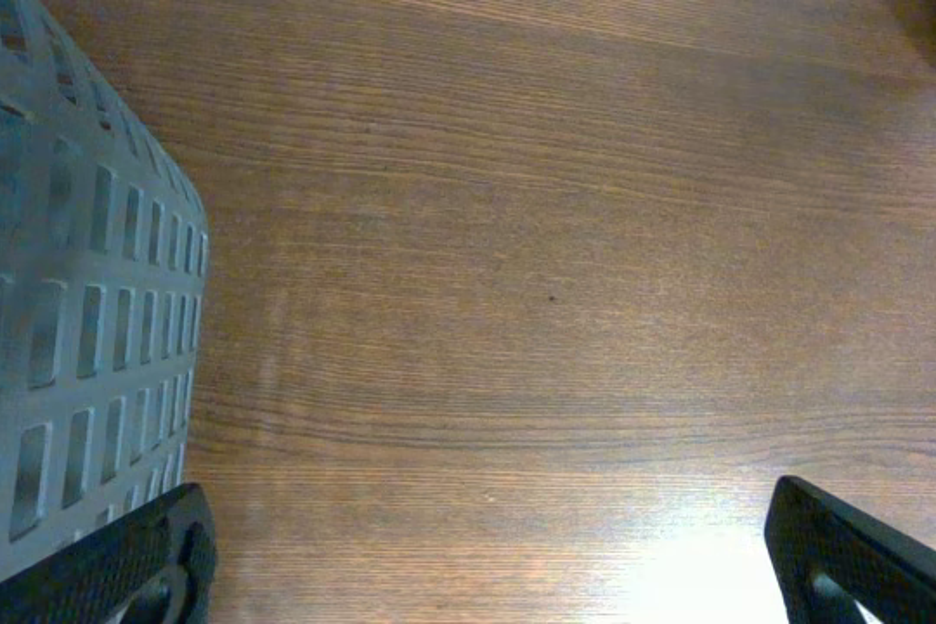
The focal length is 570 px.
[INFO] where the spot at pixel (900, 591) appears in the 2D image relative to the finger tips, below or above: below
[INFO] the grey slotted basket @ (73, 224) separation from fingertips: 136 millimeters
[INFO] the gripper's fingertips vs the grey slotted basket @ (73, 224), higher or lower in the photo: lower
